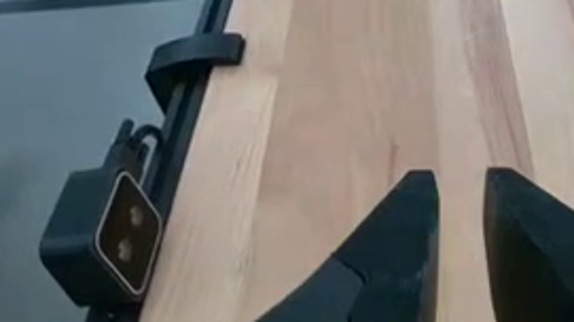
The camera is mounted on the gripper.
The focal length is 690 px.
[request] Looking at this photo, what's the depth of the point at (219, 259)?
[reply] 13.2 inches
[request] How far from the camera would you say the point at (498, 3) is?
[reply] 16.4 inches
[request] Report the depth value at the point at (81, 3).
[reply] 82.0 inches
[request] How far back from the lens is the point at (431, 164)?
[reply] 13.5 inches
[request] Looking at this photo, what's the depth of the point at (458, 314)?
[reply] 11.3 inches
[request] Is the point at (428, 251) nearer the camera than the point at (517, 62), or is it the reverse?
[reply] the point at (428, 251)
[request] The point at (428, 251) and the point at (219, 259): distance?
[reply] 10.4 inches
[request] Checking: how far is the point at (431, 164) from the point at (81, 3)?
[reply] 75.7 inches
